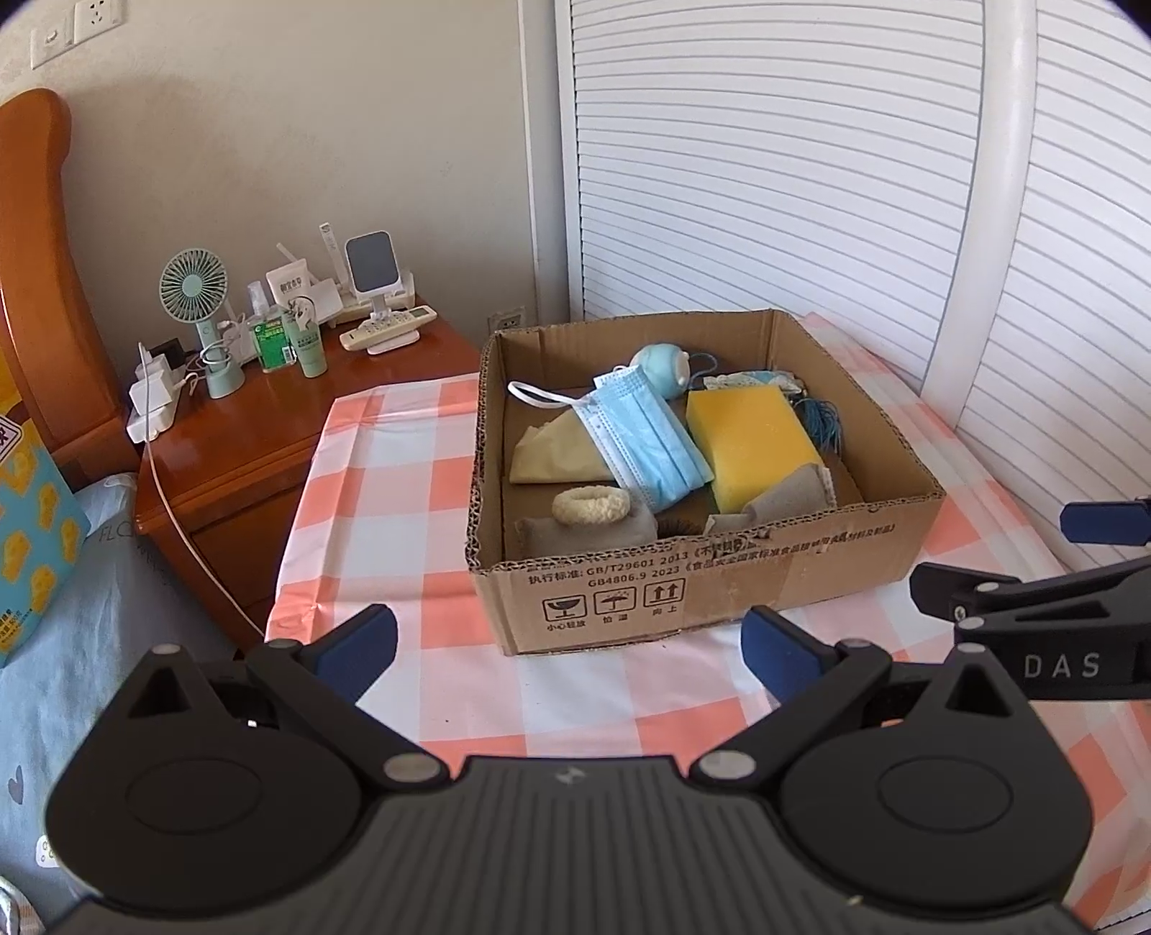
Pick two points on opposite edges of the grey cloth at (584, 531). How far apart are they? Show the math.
Real size ≈ 7.6 cm
Opposite edges: (522, 544), (654, 517)
Size in the image = √((654 − 522)² + (544 − 517)²) = 135 px
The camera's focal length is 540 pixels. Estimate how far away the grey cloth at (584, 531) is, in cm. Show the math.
Distance = focal length × real size / size in the image = 540 × 7.6 / 135 = 30.4 cm
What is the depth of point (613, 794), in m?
0.054
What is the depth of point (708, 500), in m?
0.324
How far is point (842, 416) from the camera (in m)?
0.340
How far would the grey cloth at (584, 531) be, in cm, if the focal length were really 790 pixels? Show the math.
Distance = focal length × real size / size in the image = 790 × 7.6 / 135 = 44.5 cm
